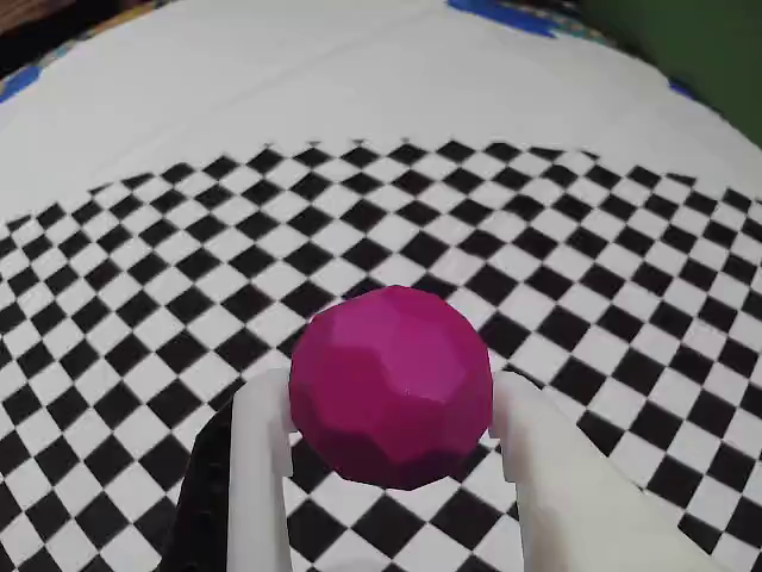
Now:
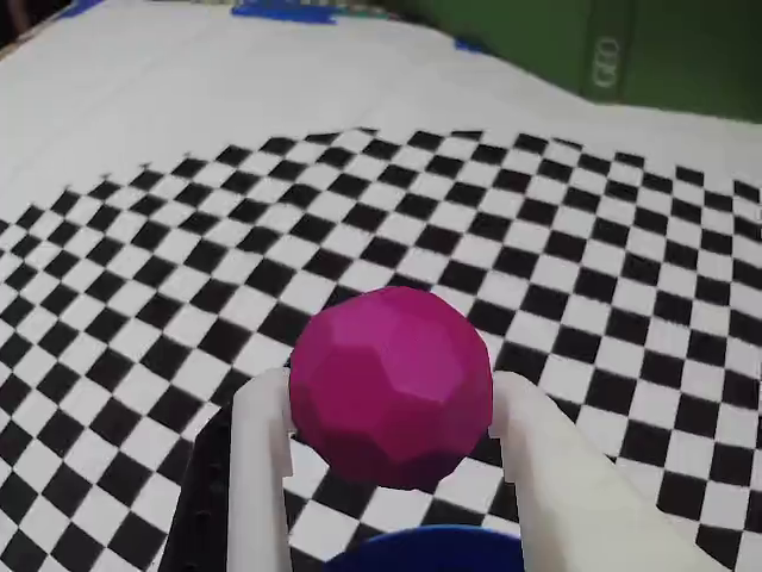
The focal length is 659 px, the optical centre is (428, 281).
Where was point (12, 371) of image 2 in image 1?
[187, 325]
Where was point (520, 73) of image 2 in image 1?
[728, 127]
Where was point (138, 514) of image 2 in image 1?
[319, 499]
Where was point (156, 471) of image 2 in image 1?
hidden
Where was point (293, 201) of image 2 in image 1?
[516, 212]
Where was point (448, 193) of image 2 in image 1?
[663, 234]
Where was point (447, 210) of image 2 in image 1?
[661, 251]
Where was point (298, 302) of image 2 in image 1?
[515, 315]
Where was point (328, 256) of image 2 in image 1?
[549, 274]
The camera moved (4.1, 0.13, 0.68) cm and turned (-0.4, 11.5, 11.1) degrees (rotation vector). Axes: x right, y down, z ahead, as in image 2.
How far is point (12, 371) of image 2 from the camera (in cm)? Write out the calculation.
Same point in image 1: (187, 325)
Lens distortion: too large to triangulate
Estimated depth ≈ 24.8 cm
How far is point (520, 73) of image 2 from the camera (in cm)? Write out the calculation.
Same point in image 1: (728, 127)
Lens distortion: too large to triangulate
Estimated depth ≈ 45.7 cm
